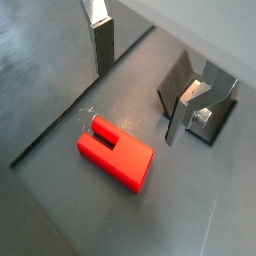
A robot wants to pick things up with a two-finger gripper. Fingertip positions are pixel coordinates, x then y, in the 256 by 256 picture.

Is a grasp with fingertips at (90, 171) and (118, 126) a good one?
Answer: Yes

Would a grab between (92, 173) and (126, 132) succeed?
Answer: Yes

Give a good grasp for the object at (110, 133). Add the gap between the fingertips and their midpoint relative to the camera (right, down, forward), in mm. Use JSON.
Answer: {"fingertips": [[101, 180], [127, 132]], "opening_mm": 73, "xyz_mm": [-14, 28, 234]}

